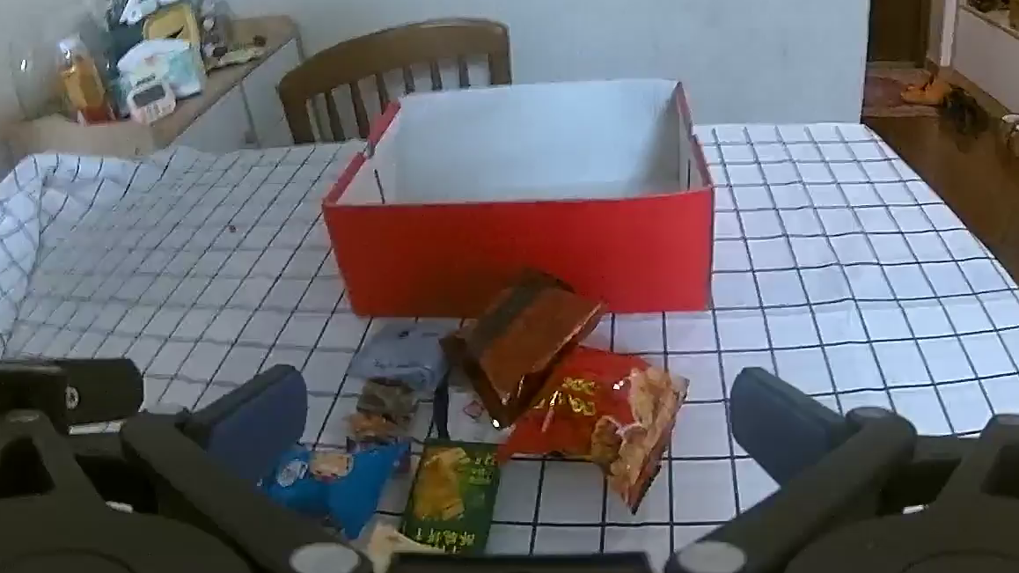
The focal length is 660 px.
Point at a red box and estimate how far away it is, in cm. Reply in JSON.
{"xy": [517, 157], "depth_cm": 65.2}
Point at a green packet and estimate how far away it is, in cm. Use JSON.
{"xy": [454, 483], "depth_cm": 34.7}
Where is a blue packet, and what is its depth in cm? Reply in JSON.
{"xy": [332, 483], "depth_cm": 33.4}
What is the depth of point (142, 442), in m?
0.073
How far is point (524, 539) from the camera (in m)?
0.334
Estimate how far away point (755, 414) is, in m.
0.113
